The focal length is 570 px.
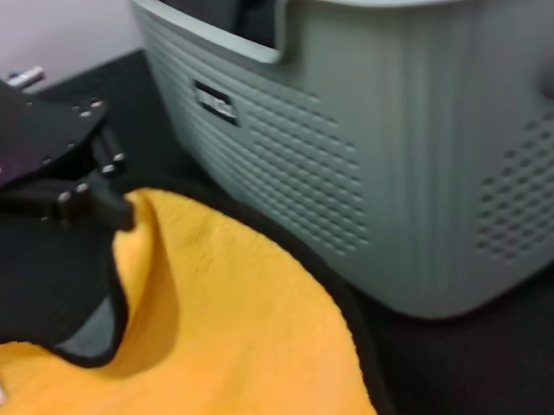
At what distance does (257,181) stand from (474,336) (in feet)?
0.552

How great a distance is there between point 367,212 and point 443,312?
79 millimetres

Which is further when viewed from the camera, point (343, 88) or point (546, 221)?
point (546, 221)

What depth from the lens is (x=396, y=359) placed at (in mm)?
324

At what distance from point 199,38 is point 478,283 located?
21.5cm

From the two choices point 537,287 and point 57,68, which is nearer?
point 537,287

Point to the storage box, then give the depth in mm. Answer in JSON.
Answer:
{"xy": [395, 148], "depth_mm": 261}

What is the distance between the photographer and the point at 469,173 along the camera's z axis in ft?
0.864

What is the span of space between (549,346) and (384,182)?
0.132 m

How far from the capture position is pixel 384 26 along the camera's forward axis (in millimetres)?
218

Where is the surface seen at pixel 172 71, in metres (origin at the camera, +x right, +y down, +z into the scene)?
(-0.076, -0.099, 0.418)

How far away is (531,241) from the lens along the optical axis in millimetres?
320

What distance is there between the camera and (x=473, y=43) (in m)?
0.216

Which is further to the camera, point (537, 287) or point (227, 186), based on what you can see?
point (227, 186)

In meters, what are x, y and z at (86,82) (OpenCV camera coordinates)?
(-0.245, -0.162, 0.738)

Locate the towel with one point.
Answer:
(207, 325)

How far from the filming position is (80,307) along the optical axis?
16.51 inches

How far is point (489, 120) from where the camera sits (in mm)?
245

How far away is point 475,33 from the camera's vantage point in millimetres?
213
